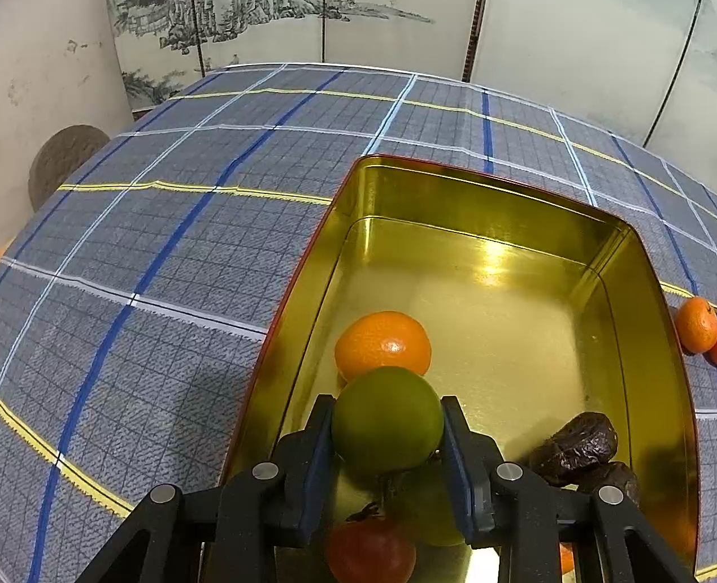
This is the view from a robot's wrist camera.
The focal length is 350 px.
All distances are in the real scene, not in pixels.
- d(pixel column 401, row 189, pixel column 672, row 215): 33.9 cm.
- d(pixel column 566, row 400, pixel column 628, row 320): 6.5 cm.
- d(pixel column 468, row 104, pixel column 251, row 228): 31.7 cm.
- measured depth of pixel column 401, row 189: 19.6 cm.
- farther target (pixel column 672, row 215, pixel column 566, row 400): Pixel column 672, row 215.
